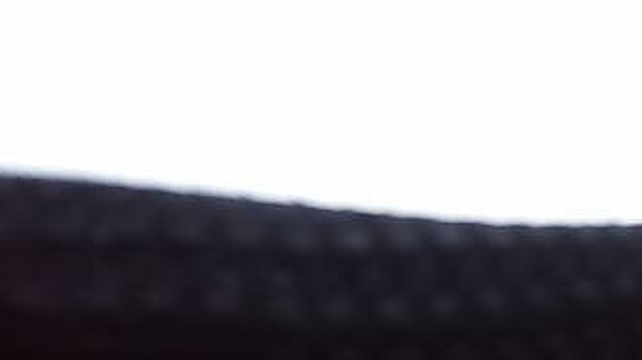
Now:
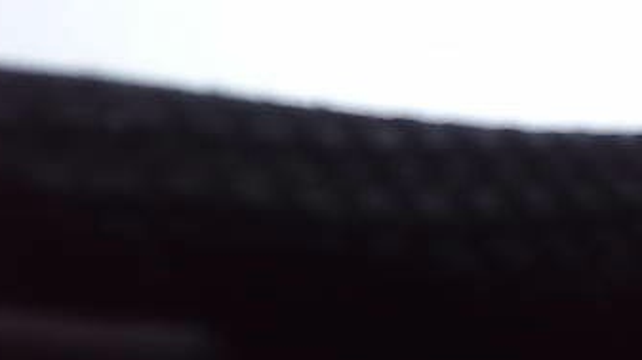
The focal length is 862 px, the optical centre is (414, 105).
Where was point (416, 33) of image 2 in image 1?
out of view
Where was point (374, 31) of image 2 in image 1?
out of view
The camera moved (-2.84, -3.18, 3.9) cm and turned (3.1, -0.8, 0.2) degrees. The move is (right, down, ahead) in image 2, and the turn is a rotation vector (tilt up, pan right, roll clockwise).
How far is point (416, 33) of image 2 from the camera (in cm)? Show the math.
In image 1: out of view, so can't triangulate
Depth by eye: about 52.1 cm
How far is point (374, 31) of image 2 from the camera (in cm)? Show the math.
In image 1: out of view, so can't triangulate
Depth by eye: about 50.5 cm
